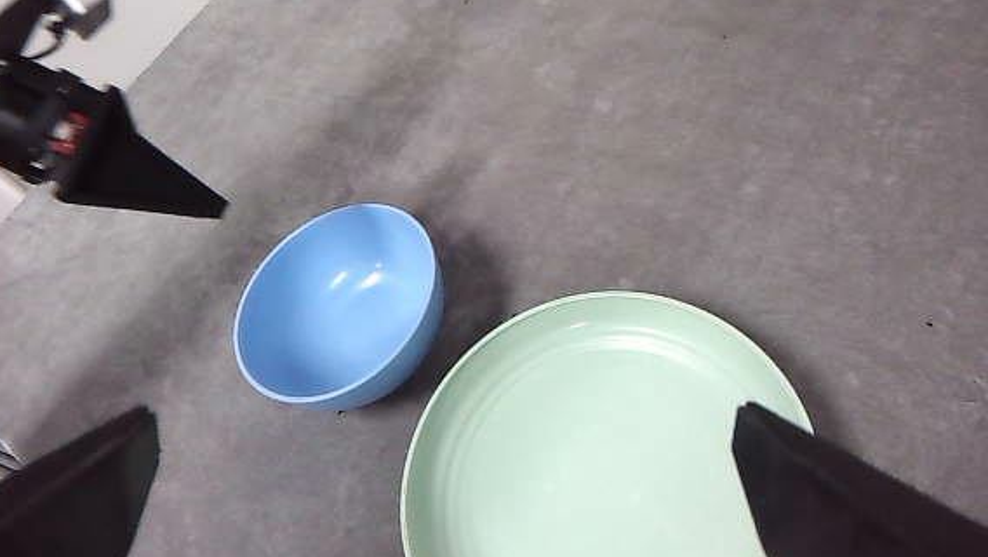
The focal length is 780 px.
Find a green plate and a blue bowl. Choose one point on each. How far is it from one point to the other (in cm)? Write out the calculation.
Green plate: at (576, 523), depth ≈ 38.2 cm
Blue bowl: at (340, 312), depth ≈ 51.3 cm
Offset in the image plane ≈ 16.0 cm
Depth offset = 51.3 − 38.2 = 13.1 cm
Total distance = √(offset in the image plane² + depth offset²) = √(16.0² + 13.1²) = 20.7 cm
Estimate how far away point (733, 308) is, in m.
0.42
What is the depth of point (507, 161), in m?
0.55
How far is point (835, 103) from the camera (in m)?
0.46
